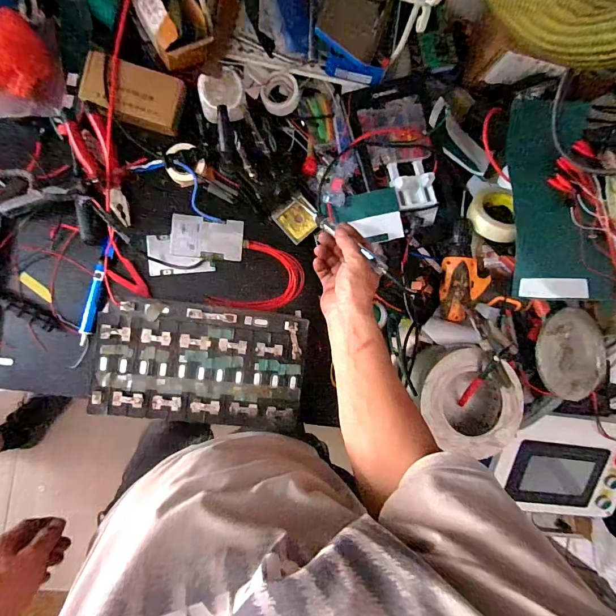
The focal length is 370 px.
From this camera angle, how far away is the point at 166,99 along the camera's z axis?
61.3 centimetres

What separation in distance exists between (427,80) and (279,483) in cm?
70.9

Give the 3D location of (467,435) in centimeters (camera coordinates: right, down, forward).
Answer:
(29.1, 23.2, 67.9)

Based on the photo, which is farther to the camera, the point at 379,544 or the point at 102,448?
the point at 102,448

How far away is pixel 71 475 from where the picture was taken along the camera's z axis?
136.1 centimetres

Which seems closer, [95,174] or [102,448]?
[95,174]

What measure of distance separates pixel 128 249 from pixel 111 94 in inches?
9.71

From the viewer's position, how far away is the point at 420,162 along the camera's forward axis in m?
0.696

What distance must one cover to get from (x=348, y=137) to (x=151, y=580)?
0.656 meters

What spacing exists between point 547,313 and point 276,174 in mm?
541

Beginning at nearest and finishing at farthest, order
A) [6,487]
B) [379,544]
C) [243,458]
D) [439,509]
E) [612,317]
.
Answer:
1. [379,544]
2. [439,509]
3. [243,458]
4. [612,317]
5. [6,487]

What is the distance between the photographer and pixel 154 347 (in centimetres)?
55.7

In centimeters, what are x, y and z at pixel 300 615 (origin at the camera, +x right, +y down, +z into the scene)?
(-0.4, 18.2, 22.1)

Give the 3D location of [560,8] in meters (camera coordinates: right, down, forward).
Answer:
(0.089, -0.105, 0.131)

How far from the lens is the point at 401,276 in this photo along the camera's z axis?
2.256 feet

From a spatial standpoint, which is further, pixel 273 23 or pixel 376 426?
pixel 273 23

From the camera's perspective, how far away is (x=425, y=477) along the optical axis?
1.221 ft

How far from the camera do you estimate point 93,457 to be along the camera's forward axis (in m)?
1.398

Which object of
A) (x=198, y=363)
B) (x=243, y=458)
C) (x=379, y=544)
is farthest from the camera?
(x=198, y=363)

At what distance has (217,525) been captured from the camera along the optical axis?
0.316 m

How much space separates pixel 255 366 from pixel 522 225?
51.3 cm

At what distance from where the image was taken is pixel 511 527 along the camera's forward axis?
306mm

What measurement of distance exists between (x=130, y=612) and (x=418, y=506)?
239mm
